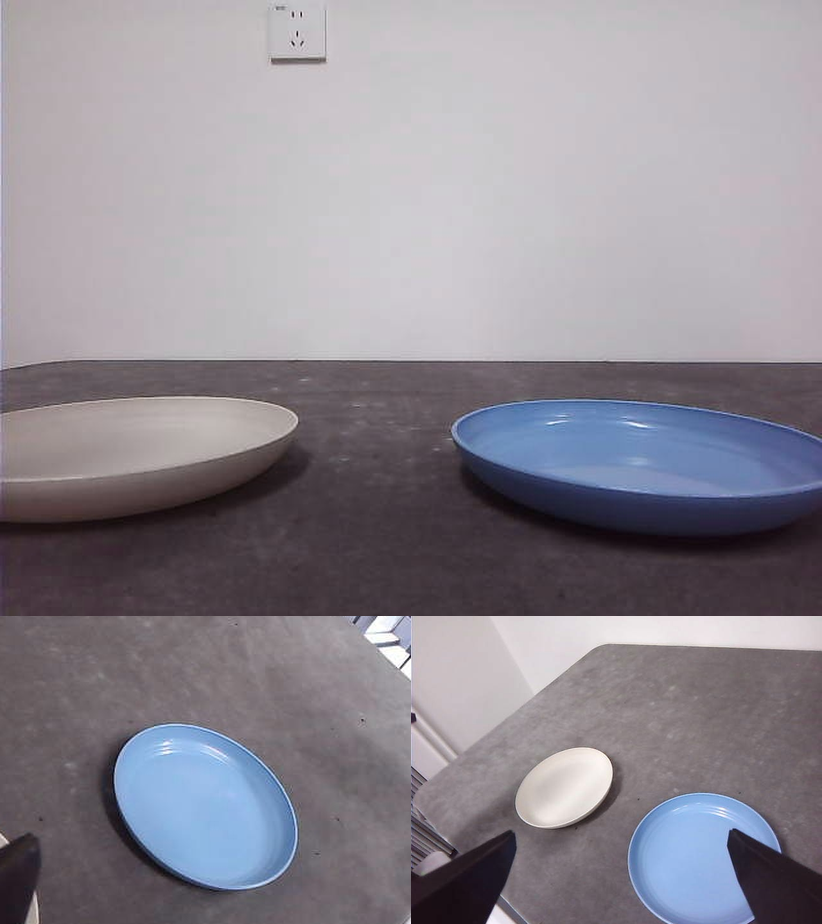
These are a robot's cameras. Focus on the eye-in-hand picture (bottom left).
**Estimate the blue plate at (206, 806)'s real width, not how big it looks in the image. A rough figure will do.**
I'd estimate 0.20 metres.

